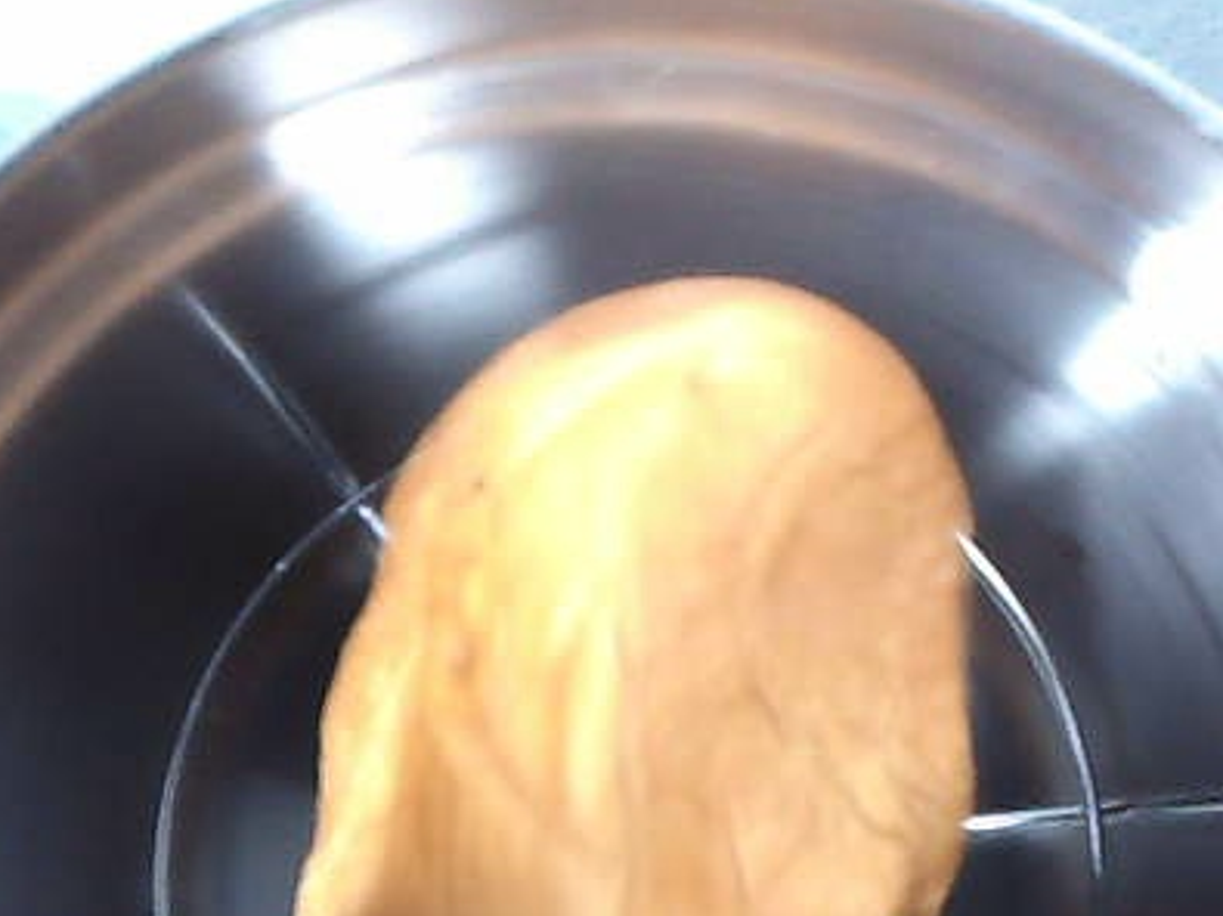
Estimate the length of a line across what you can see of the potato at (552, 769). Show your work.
Physical span ≈ 5.3 cm
Edge pixels: (325, 701), (948, 888)
Span in pixels = √((948 - 325)² + (888 - 701)²) = 650 px
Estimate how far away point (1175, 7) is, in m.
0.28
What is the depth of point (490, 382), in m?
0.11
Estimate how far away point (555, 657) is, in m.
0.10
